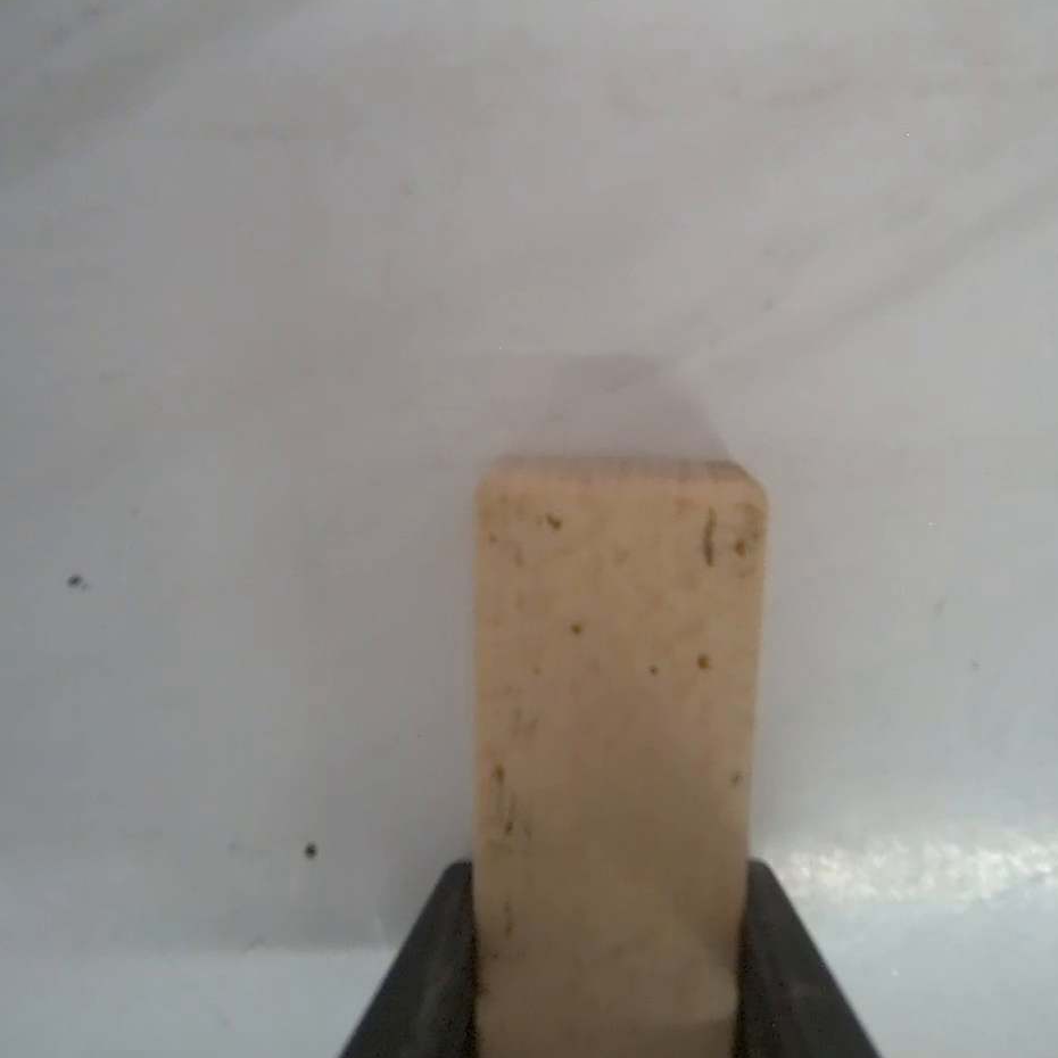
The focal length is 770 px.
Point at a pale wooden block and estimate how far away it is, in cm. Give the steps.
Position in the image: (652, 975)
Endpoints: (478, 817), (746, 822)
Size in the image = sqrt((746 - 478)^2 + (822 - 817)^2) = 268 px
Actual size ≈ 2.8 cm
Distance = focal length * actual size / size in the image = 770 * 2.8 / 268 = 8.0 cm
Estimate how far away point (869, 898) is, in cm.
9.7
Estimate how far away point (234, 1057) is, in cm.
9.8
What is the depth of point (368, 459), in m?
0.087
